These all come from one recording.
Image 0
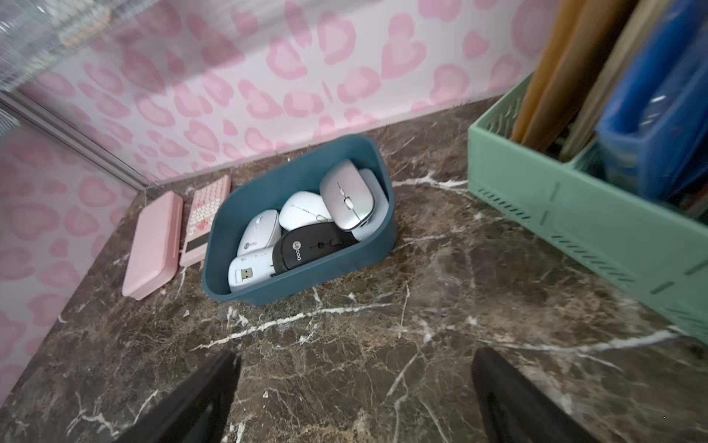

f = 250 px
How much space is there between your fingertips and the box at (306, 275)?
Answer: 17.7cm.
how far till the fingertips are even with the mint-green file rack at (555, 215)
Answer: 12.7cm.
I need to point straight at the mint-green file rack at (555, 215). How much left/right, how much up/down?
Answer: Right 17.0cm, up 0.0cm.
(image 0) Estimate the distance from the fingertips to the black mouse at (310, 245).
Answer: 19.6cm.
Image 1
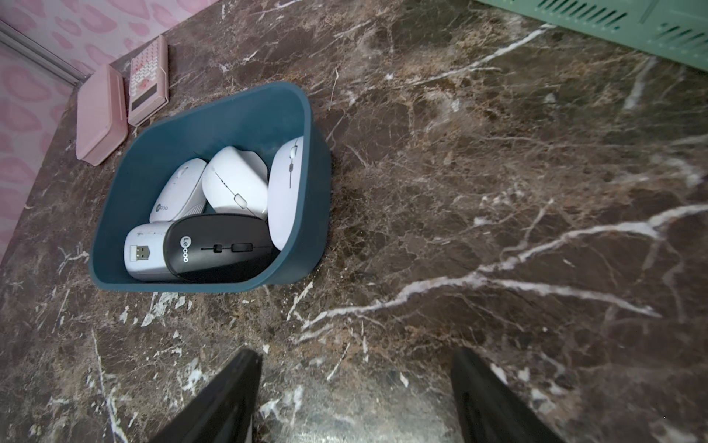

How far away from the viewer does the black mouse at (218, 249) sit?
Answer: 21.5cm.
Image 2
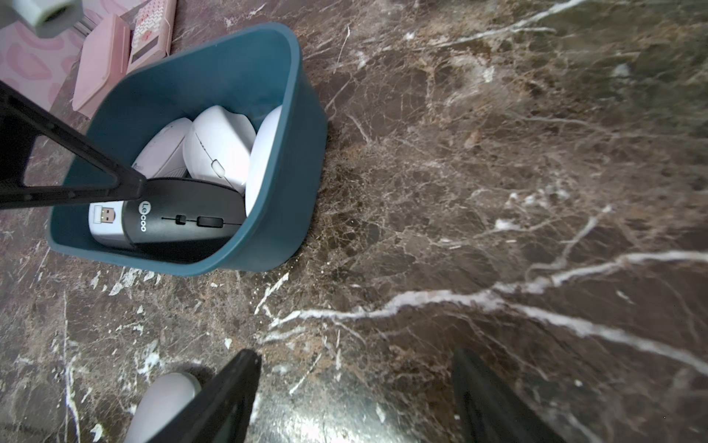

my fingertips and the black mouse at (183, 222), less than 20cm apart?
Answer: Yes.
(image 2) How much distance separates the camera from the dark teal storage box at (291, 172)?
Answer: 14.9cm.
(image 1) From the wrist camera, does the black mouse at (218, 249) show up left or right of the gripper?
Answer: Left.
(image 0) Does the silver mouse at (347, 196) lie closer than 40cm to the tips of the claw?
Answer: Yes.
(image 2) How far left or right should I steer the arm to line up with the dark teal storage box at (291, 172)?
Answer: Left 3.7cm.
